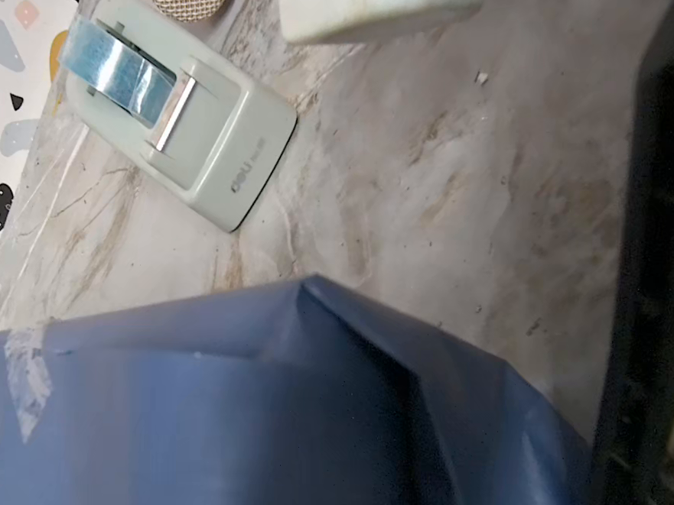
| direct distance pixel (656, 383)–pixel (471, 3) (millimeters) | 68 |
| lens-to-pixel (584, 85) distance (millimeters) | 144 |
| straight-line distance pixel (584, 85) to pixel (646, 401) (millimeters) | 85 |
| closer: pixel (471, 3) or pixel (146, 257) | pixel (471, 3) |
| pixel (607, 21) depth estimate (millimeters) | 147 |
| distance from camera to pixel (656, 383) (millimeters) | 80 |
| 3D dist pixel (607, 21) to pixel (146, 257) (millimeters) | 197 |
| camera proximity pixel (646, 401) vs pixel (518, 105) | pixel (646, 401) |
